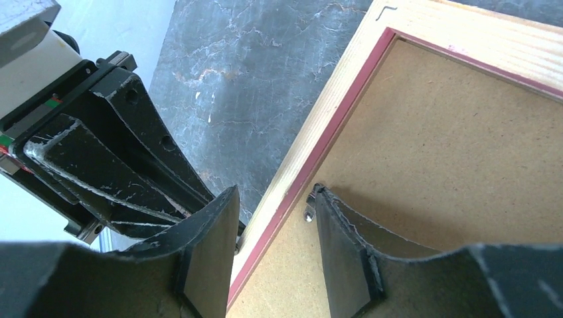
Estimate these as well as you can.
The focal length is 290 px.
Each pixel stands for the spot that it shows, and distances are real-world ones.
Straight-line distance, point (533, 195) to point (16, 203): 78.3 centimeters.
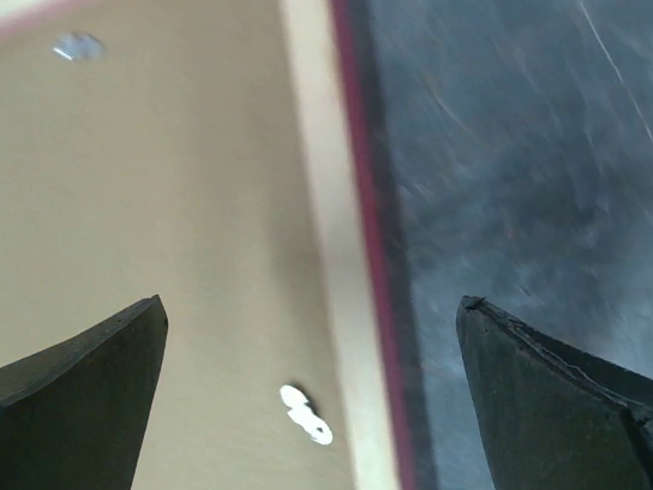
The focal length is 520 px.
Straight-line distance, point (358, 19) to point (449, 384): 12.8 centimeters.
